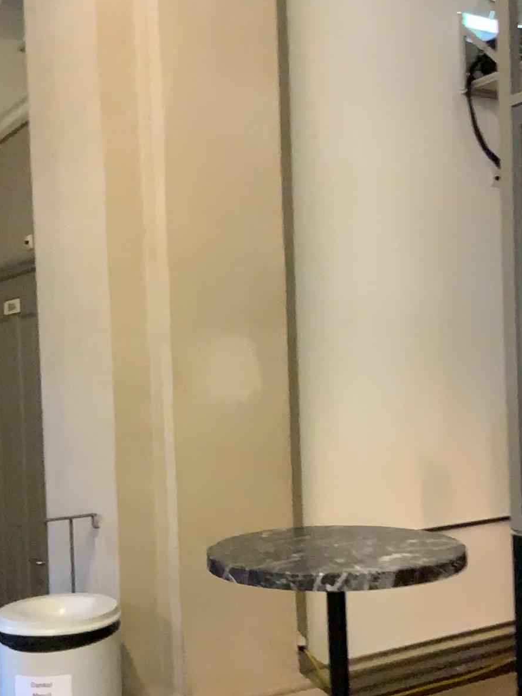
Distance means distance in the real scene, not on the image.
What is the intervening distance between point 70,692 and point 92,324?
1.43 meters

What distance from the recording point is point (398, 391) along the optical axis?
4686mm

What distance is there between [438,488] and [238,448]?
1407 millimetres

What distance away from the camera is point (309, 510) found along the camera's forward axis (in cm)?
436

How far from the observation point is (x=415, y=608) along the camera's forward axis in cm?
457

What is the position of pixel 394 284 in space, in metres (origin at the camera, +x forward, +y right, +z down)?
(4.70, 0.65, -0.31)

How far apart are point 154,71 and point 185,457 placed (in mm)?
1515

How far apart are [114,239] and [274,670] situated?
1894 mm

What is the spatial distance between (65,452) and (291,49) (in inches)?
82.6

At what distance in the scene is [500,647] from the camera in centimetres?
474

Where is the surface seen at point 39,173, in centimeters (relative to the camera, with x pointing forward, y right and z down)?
(438, -103, -81)

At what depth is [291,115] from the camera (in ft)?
14.4

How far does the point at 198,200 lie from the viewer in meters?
3.78

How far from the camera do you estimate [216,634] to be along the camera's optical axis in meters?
3.76

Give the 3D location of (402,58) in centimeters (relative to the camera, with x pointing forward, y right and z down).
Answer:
(481, 70, -144)

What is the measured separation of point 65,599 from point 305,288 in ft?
5.83

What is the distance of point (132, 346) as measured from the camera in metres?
3.77

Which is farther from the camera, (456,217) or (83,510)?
(456,217)

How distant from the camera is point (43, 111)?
4.34 meters
